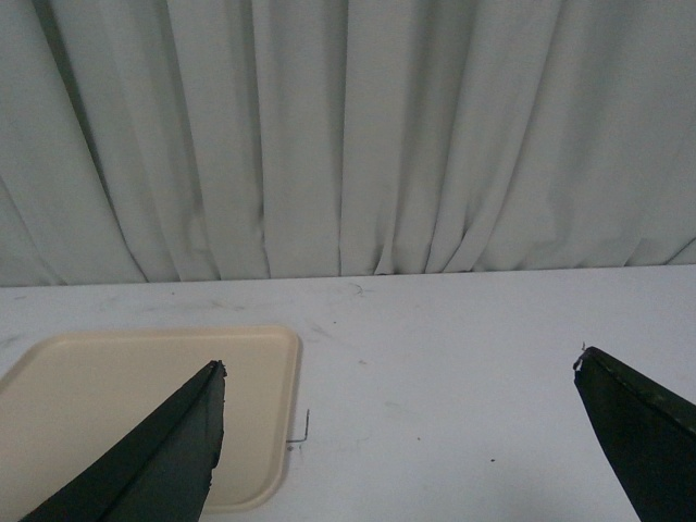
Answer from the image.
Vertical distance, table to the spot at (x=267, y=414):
0.0 in
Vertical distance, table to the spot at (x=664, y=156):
7.0 in
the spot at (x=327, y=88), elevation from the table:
10.2 in
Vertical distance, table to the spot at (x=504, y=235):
2.7 in
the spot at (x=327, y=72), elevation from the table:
10.8 in
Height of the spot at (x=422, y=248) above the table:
1.8 in
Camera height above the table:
13.3 in
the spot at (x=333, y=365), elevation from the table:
0.0 in
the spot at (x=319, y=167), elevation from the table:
6.7 in
